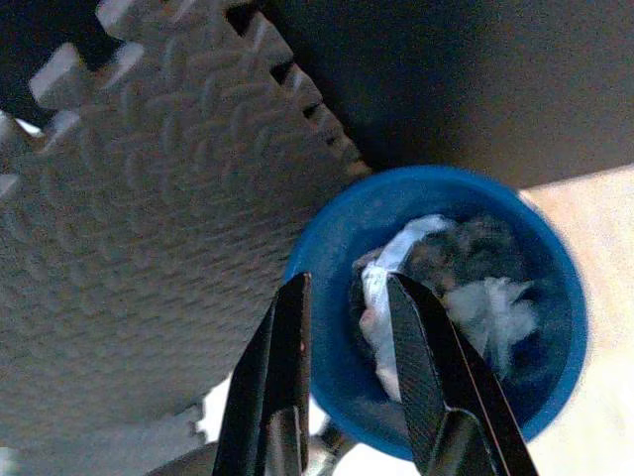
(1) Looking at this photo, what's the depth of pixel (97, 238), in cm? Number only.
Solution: 27.8
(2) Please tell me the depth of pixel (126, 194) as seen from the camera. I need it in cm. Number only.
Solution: 26.0
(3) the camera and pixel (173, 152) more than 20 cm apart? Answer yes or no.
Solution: yes
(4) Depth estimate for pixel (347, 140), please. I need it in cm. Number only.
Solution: 36.5
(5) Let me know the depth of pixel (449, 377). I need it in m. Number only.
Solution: 0.075
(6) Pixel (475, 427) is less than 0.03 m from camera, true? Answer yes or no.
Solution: no
